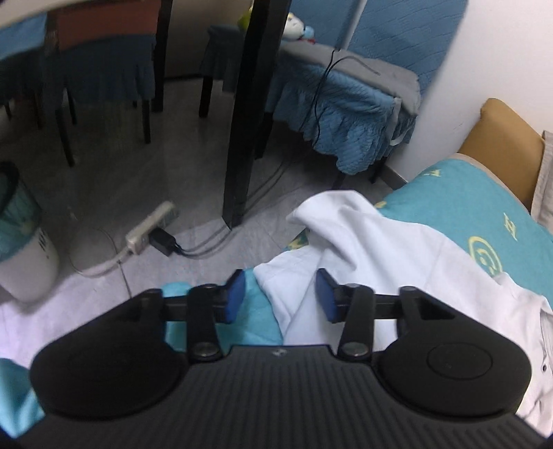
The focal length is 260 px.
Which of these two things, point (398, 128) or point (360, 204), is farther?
point (398, 128)

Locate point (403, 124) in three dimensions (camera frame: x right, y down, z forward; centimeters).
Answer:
(32.9, -24.0, 60.5)

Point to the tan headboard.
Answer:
(501,138)

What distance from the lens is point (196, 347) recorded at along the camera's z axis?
56 mm

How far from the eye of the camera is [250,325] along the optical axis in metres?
0.16

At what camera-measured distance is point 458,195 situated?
346mm

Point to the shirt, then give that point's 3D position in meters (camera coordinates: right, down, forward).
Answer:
(397, 263), at (0.092, 0.039, 0.186)

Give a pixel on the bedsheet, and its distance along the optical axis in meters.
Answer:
(484,214), 0.330 meters

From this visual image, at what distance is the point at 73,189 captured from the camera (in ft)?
2.06

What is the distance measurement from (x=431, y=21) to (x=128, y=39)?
0.98m

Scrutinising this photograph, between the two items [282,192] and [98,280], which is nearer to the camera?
[98,280]

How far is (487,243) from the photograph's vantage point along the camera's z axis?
27.7 centimetres

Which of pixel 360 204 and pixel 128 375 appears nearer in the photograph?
pixel 128 375

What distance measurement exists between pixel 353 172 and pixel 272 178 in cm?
30.4

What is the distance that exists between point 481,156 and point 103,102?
3.847ft

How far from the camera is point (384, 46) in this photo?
741 millimetres

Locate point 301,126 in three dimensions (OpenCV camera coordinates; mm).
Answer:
(58, -250, 704)

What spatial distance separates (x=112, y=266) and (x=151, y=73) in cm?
59.5

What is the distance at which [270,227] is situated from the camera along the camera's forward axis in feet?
2.38

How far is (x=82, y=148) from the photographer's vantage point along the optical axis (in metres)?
0.76
